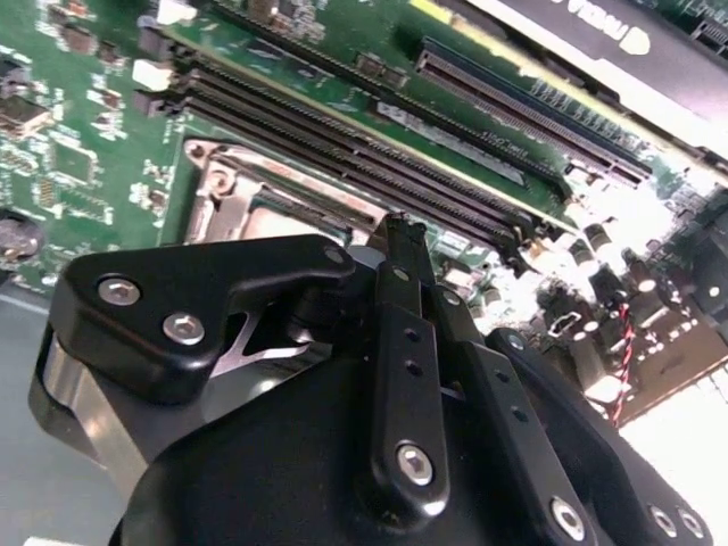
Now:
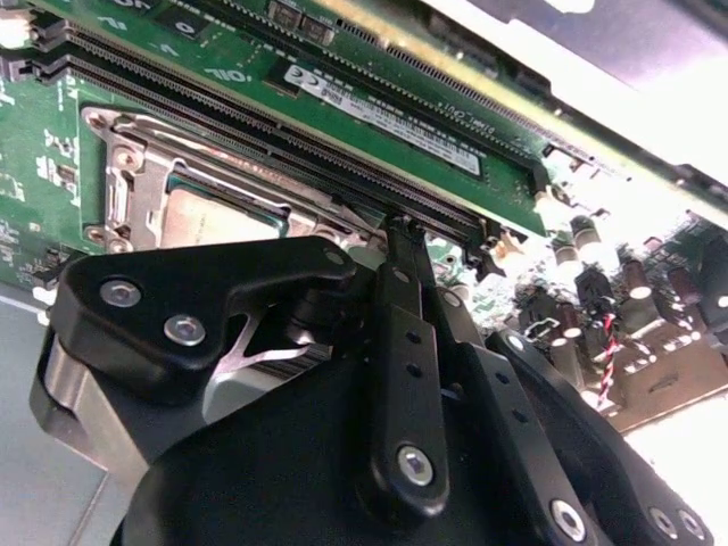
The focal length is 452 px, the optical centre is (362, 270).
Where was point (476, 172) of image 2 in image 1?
[520, 183]
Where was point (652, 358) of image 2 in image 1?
[659, 346]
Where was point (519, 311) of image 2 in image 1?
[543, 311]
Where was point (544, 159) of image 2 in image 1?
[565, 176]
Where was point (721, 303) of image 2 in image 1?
[712, 293]
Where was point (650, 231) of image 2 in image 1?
[650, 234]
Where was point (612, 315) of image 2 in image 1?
[626, 306]
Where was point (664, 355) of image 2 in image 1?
[670, 342]
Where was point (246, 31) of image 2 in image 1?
[341, 77]
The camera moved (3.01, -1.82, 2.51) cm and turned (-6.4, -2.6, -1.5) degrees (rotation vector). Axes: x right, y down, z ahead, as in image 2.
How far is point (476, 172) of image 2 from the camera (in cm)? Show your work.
Match in image 1: (520, 183)
Lens distortion: small
With the camera's turn undone = (520, 183) rotated by (6.4, 2.6, 1.5) degrees = (551, 132)
Shift in x = 551 - 476 = 75 px
Pixels from centre = 551 - 362 = 189 px
Depth = (focal length * move right - pixels from centre * move ahead) / shift = (452 * 3.01 - 189 * 2.51) / 75 = (1360.52 - 474.39) / 75 = 886.13 / 75 = 11.8 cm
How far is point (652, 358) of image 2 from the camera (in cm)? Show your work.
Match in image 1: (659, 346)
Lens distortion: small
With the camera's turn undone = (659, 346) rotated by (6.4, 2.6, 1.5) degrees = (683, 305)
Shift in y = 305 - 358 = -53 px
Pixels from centre = 305 - 270 = 35 px
Depth = (focal length * move down - pixels from centre * move ahead) / shift = (452 * (-1.82) - 35 * 2.51) / (-53) = (-822.64 - 87.85) / (-53) = -910.49 / (-53) = 17.2 cm
